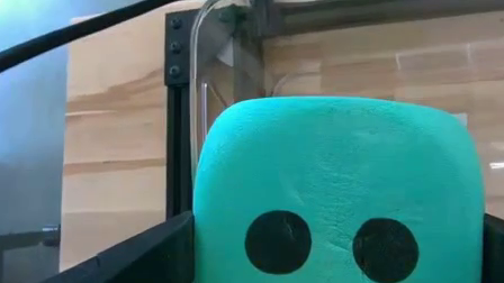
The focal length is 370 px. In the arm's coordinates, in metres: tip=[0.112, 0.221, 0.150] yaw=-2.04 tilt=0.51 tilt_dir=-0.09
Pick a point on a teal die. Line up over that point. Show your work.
Teal die: pixel (336, 237)
Spot straight below the gripper: (333, 223)
Offset right in the image ~ 0.003 m
Offset up in the image ~ -0.002 m
Image right, in the arm's axes = (cos(yaw), sin(yaw)) = (cos(-2.04), sin(-2.04)) = (-0.452, -0.892)
Image up, in the arm's axes = (-sin(yaw), cos(yaw)) = (0.892, -0.452)
Move = offset right * image right + offset up * image up = 0.003 * (-0.452, -0.892) + (-0.002) * (0.892, -0.452) = (-0.003, -0.002) m
Goal = tip + move = (0.112, 0.221) + (-0.003, -0.002) = (0.109, 0.219) m
Distance to move = sqrt((-0.003)**2 + (-0.002)**2) = 0.004 m
Lined up before moving (within 0.02 m)? 0.004 < 0.02, so yes
